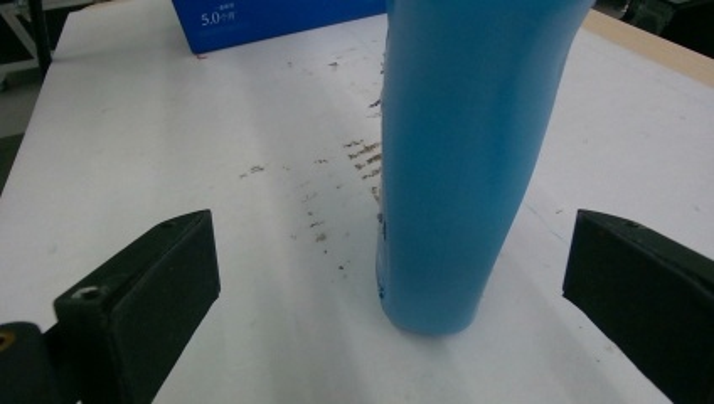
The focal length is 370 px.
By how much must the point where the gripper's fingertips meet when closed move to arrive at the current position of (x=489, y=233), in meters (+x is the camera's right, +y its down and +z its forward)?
(0.033, 0.001, 0.003)

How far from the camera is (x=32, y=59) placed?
5.420ft

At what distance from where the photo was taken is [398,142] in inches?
4.08

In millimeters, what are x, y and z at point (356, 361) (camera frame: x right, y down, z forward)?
(0, 68, 157)

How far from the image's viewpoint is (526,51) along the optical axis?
0.256 feet

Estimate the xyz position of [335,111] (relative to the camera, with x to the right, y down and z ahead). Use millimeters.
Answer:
(-15, -70, 282)

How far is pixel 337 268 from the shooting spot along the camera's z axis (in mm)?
188

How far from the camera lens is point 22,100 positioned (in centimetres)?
164.7

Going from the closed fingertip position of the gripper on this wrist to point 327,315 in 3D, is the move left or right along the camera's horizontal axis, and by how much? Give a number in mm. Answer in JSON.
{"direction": "left", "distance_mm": 22}

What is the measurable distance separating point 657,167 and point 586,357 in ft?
0.470

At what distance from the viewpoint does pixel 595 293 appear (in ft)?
0.278

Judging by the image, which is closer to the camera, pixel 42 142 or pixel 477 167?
pixel 477 167

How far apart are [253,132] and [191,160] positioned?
0.159 feet

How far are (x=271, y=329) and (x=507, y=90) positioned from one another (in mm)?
140

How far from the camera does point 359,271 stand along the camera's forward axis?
0.186 m

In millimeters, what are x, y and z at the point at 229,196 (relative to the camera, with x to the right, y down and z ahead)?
(-78, -4, 228)

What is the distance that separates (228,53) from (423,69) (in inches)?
13.03

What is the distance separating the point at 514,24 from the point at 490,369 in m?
0.133

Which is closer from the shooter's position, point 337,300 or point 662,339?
point 662,339

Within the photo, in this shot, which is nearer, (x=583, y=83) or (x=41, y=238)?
(x=41, y=238)

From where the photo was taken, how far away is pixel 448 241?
11.6cm

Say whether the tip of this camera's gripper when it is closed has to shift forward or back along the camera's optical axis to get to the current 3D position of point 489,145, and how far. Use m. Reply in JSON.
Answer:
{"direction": "back", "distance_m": 0.019}

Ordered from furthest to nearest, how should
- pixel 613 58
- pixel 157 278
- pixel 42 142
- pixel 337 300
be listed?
pixel 613 58
pixel 42 142
pixel 337 300
pixel 157 278

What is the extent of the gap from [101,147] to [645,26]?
4.825 ft

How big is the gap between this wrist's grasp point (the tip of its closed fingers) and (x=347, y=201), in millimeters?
108

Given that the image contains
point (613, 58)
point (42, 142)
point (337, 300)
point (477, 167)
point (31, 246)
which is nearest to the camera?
point (477, 167)

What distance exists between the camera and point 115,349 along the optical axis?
5.6 cm
